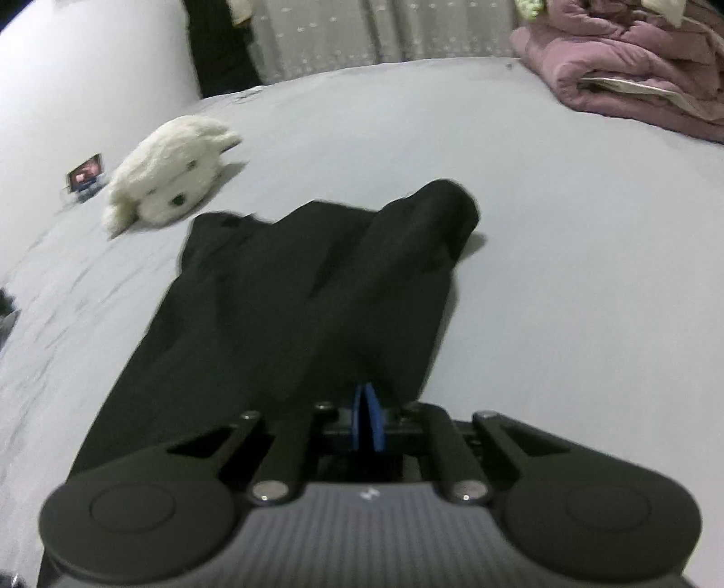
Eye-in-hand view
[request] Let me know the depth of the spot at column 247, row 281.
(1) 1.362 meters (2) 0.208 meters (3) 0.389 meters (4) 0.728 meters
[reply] 2
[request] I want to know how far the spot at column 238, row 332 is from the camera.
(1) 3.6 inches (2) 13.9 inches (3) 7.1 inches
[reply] 3
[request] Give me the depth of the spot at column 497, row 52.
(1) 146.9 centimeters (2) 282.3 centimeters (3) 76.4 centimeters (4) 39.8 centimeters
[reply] 1
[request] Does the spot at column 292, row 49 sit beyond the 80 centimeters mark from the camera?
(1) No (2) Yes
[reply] 2
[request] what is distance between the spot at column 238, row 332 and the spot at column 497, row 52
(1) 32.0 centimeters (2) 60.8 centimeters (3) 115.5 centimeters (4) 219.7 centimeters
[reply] 4
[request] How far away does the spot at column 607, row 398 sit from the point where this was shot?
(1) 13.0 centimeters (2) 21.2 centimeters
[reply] 1
